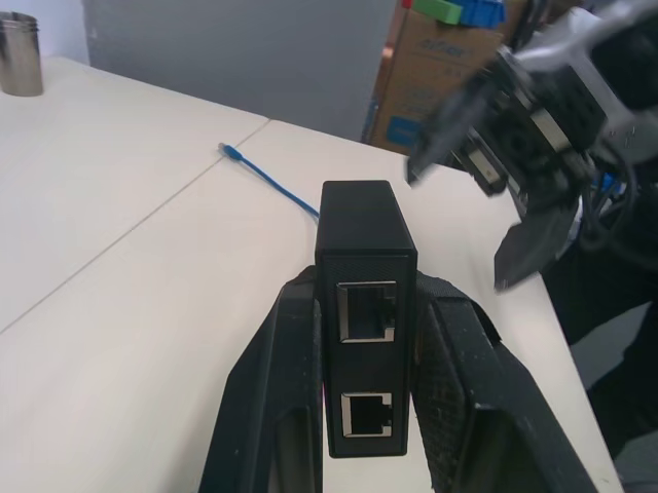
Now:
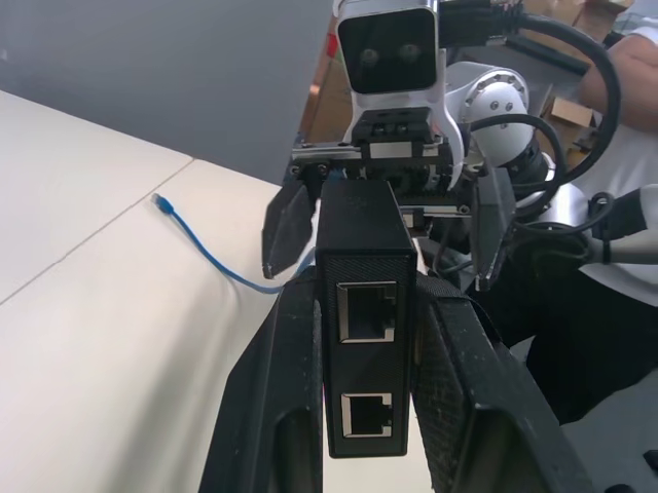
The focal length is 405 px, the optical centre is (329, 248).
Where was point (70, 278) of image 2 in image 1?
[155, 232]
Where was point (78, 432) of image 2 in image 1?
[165, 378]
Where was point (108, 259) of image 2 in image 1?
[190, 214]
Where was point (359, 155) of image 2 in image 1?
moved
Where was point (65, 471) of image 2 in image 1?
[154, 414]
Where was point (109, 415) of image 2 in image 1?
[193, 363]
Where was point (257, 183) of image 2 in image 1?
[334, 139]
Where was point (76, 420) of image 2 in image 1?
[163, 366]
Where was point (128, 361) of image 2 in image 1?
[210, 311]
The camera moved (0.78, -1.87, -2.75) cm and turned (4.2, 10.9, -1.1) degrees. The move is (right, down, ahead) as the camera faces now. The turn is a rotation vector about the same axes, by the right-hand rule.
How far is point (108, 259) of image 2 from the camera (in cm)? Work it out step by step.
Same point in image 1: (190, 214)
Lens distortion: small
Corrected for the turn = (190, 214) rotated by (-4.2, -10.9, 1.1) degrees = (98, 238)
Parallax in y = 238 - 259 = -21 px
Pixels from centre = 238 - 248 = -10 px
Depth = (focal length × move down - pixels from centre × move ahead) / parallax = (405 × (-1.87) - (-10) × (-2.75)) / (-21) = (-757.35 - 27.5) / (-21) = -784.85 / (-21) = 37.4 cm
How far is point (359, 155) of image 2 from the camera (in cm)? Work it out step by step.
Same point in image 1: it moved, so can't triangulate
Depth ≈ 18.6 cm
